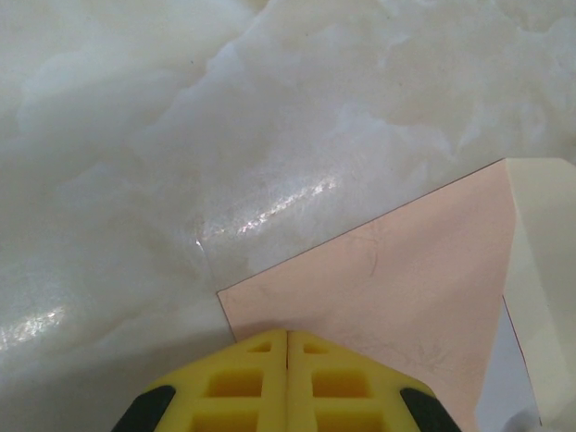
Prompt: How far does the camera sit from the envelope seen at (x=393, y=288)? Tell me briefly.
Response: About 109 mm.

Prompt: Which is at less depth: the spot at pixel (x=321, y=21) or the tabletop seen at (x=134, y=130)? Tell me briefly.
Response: The nearer one is the tabletop seen at (x=134, y=130).

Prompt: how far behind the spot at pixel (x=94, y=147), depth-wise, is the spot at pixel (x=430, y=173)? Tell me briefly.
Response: Looks like 37 mm.

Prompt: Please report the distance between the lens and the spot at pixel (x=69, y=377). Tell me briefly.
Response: That's 78 mm.

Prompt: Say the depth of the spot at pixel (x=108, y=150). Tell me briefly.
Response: Somewhere near 83 mm.

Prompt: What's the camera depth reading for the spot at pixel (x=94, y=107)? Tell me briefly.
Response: Around 82 mm.

